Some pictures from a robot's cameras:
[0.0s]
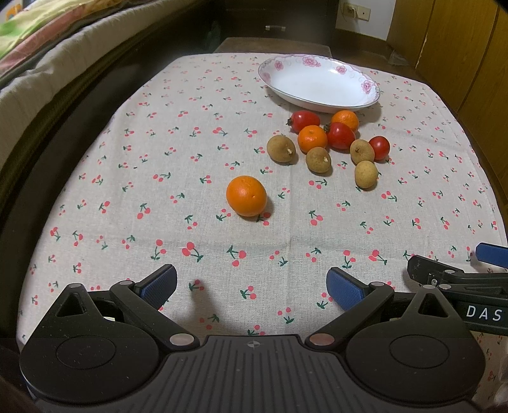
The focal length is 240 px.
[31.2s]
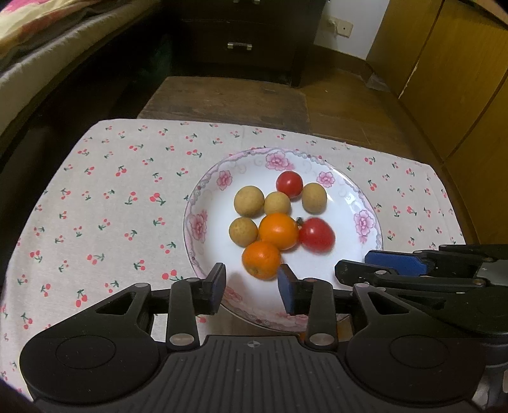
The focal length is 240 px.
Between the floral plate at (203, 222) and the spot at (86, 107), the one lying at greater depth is the spot at (86, 107).
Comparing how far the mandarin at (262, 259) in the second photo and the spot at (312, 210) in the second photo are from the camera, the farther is the spot at (312, 210) in the second photo.
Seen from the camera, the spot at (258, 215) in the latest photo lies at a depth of 233 millimeters.
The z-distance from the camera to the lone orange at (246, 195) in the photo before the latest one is 189 millimeters.
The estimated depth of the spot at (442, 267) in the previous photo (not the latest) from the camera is 115 millimeters.
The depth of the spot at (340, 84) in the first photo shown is 336 millimeters.
